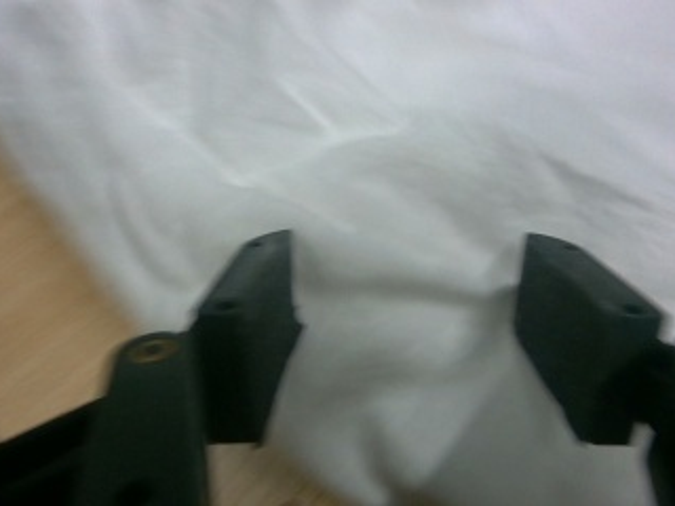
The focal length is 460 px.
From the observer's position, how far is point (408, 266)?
11.9 centimetres

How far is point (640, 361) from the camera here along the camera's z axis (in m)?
0.07

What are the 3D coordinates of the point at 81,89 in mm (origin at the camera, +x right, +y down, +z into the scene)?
(-102, -65, 188)

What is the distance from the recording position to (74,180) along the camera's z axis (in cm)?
17.0

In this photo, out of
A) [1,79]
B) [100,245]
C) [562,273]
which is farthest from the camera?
[1,79]

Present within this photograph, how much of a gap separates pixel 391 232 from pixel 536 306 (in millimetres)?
46

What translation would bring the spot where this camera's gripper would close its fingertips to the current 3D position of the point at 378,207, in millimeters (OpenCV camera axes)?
(-5, -15, 22)

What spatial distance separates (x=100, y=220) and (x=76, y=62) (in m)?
0.08

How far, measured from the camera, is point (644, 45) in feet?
0.55

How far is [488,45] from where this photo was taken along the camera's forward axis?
0.17 meters

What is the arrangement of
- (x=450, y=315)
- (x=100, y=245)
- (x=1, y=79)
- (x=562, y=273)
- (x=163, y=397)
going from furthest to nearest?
1. (x=1, y=79)
2. (x=100, y=245)
3. (x=450, y=315)
4. (x=562, y=273)
5. (x=163, y=397)

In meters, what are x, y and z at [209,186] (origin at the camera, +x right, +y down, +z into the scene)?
(-0.041, -0.022, 0.152)

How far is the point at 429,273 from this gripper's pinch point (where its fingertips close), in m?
0.01

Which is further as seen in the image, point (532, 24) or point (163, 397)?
point (532, 24)

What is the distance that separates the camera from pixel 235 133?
165mm

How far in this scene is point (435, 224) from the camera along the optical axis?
129mm

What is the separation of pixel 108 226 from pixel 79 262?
0.052 ft

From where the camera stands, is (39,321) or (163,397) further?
(39,321)

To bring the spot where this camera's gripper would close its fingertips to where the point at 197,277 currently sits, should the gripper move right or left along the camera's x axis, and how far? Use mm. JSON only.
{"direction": "left", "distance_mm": 56}

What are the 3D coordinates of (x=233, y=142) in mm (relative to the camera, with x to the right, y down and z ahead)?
(-36, -39, 164)

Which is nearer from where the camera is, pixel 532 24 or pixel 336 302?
pixel 336 302

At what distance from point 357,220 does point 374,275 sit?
0.73 inches

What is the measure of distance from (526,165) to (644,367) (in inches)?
3.54

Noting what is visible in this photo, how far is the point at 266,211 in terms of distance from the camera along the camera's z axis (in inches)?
5.49

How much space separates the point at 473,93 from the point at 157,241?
118mm

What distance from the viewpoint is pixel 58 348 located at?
14.3 centimetres

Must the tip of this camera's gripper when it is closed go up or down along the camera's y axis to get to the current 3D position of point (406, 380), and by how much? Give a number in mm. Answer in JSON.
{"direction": "down", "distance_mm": 28}
